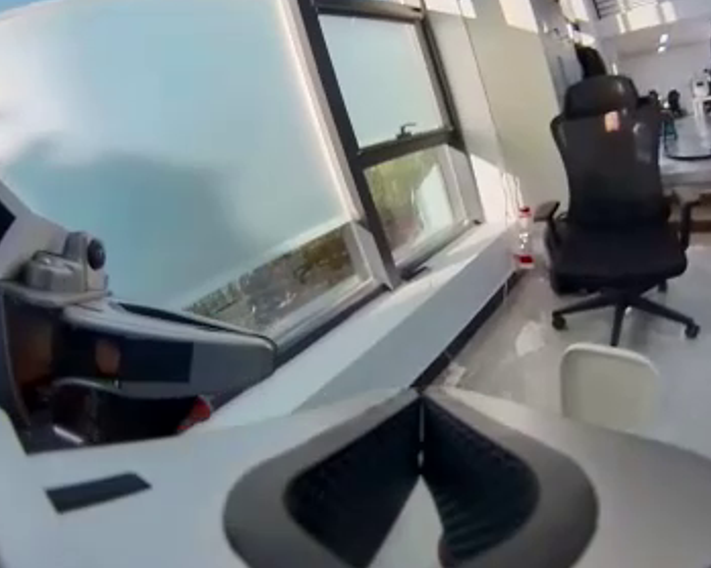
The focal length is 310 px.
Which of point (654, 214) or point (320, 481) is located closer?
point (320, 481)

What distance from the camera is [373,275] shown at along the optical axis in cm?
155.5

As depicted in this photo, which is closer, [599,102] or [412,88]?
[599,102]

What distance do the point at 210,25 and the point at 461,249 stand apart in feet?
5.360

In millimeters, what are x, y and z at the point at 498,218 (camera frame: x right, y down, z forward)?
(934, -419, 1831)

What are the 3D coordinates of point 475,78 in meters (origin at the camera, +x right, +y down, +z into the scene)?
(0.666, -1.209, 1.442)

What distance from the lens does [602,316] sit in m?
1.188

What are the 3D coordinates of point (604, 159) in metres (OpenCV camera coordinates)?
(1.070, -0.522, 0.974)

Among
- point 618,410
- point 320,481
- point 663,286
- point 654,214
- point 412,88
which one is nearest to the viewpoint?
point 320,481

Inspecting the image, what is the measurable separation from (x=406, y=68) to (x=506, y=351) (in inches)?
65.20

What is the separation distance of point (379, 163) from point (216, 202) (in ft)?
2.578

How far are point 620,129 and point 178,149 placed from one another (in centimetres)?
178.0

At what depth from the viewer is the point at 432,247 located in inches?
68.21

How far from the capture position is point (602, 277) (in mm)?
851

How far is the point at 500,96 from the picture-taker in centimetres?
139.4

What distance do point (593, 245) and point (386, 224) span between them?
105.8cm

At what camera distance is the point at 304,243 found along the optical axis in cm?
133.5

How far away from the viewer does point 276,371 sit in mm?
1223

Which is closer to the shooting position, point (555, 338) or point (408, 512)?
point (408, 512)

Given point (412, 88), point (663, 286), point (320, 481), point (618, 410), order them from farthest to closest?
point (412, 88), point (663, 286), point (618, 410), point (320, 481)

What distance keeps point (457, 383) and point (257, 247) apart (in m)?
1.005

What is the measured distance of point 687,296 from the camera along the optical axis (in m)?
0.954

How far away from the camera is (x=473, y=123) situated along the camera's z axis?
161.4cm
